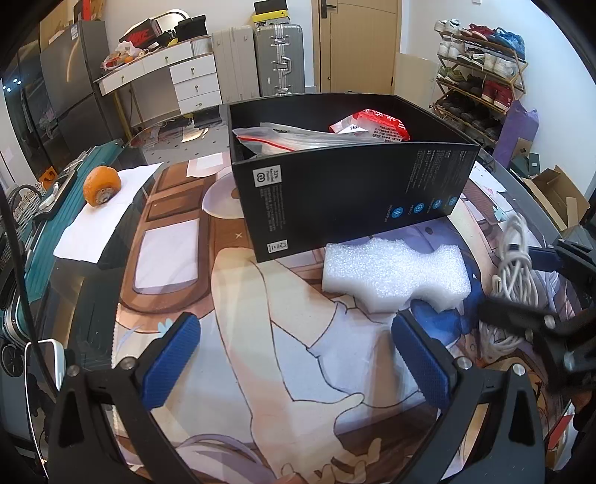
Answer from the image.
Please report the distance between the lens and the foam block near (x=397, y=274). Give it in centimetres. Answer in JSON.

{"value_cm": 11.5}

the depth at the black box near (x=354, y=194) in centimetres? Answer in JSON.

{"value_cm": 12.6}

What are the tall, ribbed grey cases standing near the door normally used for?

Packing belongings for travel

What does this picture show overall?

A gripper with blue pads is over a table covered by an illustrated mat, with an open black box, a white foam piece and a bundled white cable on it, and a room with suitcases and a shoe rack behind.

Give the depth of the red-and-white packet near (x=373, y=125) relative to the camera. Give it in centimetres. Answer in JSON.

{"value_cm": 15.8}

How far back from the lens is the spot at pixel (x=461, y=116) in centimetres? Answer in JSON.

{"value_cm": 107.3}

